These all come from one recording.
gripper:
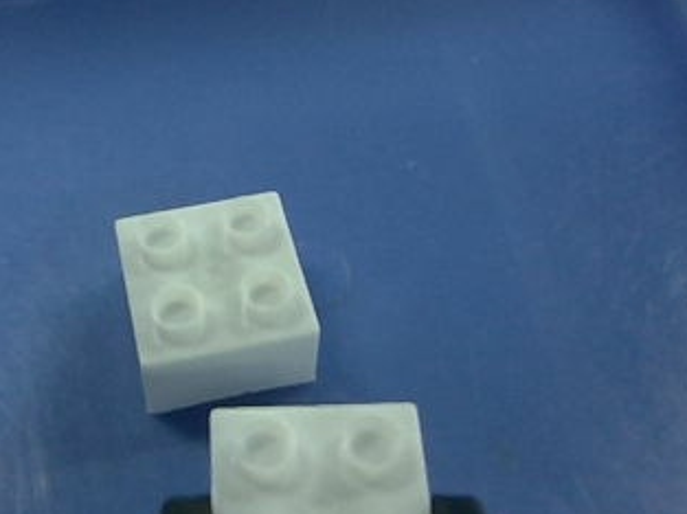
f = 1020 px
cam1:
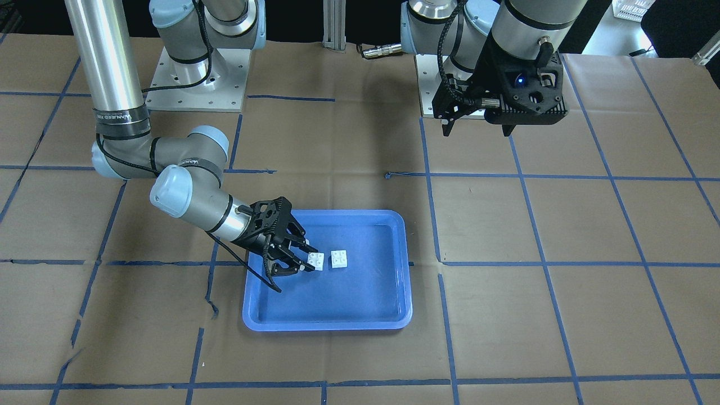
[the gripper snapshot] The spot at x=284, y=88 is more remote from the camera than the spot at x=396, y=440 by 0.08 m.
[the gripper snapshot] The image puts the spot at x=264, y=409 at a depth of 0.16 m.
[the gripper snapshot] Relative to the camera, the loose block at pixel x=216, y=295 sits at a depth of 0.18 m.
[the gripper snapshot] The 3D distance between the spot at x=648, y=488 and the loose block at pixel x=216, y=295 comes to 0.08 m.
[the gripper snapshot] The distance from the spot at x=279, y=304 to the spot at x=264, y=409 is 0.03 m.
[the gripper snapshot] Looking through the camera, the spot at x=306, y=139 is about 0.23 m away.
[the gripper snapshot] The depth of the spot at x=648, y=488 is 0.19 m.
